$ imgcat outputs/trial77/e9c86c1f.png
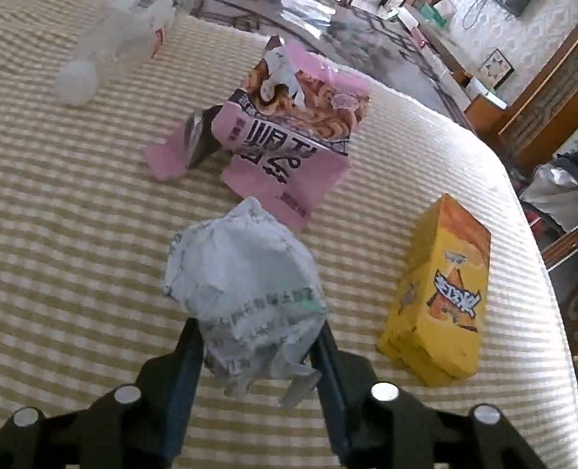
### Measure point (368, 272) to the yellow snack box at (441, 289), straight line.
5.1 cm

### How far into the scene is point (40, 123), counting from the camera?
18.7 cm

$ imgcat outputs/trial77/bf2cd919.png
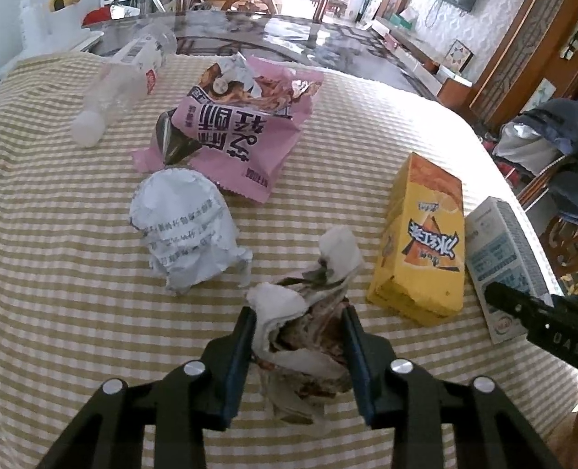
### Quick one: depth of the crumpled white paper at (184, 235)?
12.2 cm

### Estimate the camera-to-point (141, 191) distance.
12.5 cm

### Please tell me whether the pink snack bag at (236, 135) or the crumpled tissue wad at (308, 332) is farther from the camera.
the pink snack bag

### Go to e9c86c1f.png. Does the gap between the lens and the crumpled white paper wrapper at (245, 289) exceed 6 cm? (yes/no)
yes

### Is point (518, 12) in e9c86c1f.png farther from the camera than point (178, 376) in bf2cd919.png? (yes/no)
yes

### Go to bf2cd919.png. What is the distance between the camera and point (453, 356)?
16.2 cm

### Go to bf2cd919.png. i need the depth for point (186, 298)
15.4 cm

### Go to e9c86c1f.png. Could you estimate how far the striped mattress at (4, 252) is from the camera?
13.8 cm

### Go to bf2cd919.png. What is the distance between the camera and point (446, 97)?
208.3 cm

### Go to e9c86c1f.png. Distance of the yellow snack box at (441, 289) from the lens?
19.8 cm

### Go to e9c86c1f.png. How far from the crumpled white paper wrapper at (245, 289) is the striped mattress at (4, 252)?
14.0 cm

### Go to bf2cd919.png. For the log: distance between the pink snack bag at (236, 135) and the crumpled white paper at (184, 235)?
7.6 cm

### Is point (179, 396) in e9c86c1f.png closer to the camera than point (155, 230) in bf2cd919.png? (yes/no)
yes

